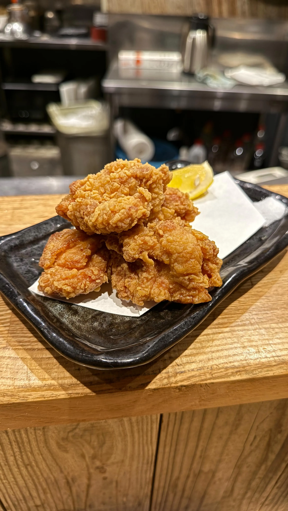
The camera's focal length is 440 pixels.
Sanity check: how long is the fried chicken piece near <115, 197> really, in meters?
0.081 m.
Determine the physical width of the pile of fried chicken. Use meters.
0.116 m.
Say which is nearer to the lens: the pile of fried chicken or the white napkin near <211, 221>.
The pile of fried chicken.
